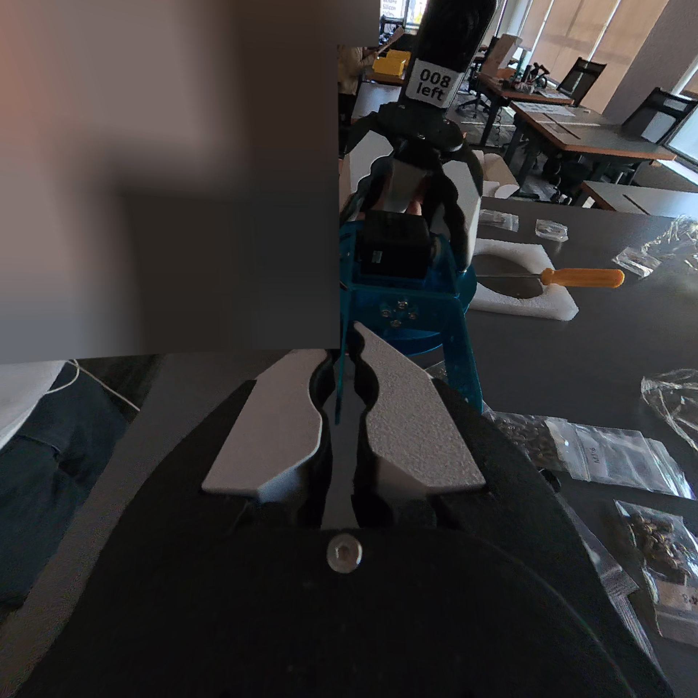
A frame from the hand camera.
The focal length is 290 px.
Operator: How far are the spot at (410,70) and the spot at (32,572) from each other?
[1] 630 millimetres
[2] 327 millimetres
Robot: 1
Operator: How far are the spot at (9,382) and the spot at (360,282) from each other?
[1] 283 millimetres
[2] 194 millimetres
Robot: 1
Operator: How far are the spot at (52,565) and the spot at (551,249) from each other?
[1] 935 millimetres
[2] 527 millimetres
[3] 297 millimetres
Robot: 2
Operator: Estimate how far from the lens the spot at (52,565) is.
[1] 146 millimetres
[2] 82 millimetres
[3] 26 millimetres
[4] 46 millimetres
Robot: 1
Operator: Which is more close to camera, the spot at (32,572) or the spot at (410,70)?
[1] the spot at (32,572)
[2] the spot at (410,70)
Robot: 2
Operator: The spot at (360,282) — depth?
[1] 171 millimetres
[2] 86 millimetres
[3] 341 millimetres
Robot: 1
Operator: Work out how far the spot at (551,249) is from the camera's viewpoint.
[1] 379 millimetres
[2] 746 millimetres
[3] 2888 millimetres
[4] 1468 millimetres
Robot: 1
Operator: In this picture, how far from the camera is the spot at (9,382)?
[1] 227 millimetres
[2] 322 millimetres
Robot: 1
